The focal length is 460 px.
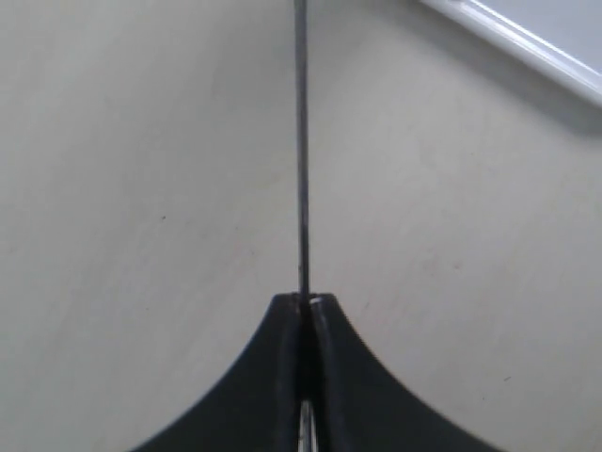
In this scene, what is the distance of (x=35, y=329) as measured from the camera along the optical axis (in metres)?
0.299

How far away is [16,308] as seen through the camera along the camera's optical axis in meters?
0.301

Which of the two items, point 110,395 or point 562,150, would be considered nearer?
point 562,150

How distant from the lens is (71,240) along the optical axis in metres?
0.297

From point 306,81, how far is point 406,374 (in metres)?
0.179

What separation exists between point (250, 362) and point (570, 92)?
9.74 inches

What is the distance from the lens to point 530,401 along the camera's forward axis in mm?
252

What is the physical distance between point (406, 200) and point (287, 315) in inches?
7.01

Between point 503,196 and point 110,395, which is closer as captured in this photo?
point 503,196

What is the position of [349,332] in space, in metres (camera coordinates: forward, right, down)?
(0.094, 0.010, 0.026)

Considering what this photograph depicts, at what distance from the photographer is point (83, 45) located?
0.301 m

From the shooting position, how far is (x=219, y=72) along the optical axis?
286 mm

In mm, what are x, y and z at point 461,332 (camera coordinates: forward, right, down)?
(258, 90, 71)

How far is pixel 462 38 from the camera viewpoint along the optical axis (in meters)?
0.264

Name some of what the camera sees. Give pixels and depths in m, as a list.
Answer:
- rod (303, 142): 0.276 m

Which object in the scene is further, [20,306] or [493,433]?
[20,306]

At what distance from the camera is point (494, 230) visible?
10.14 inches
